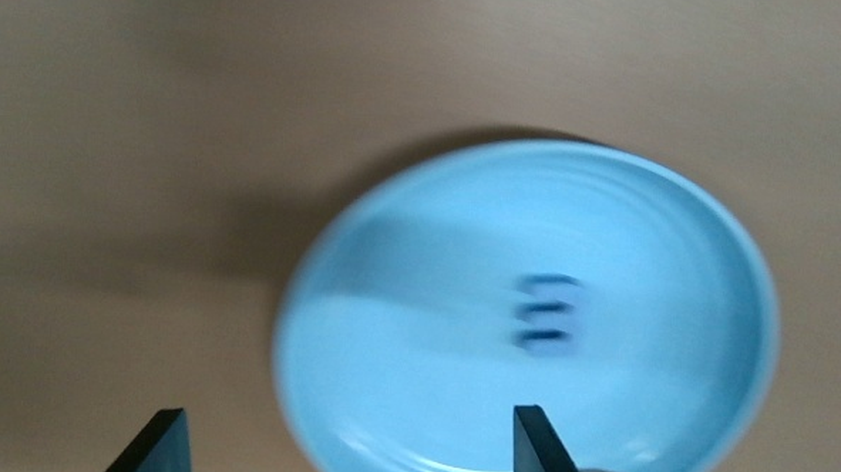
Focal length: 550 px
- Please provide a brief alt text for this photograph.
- Blurry view of a plate and a letter-shaped object
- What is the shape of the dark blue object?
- It has three parallel prongs joined along one side, resembling a letter E or M.
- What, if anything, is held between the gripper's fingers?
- Nothing visible
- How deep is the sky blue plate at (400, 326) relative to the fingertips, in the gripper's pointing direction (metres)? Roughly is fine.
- 0.07 m
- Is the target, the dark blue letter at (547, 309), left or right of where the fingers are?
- Right
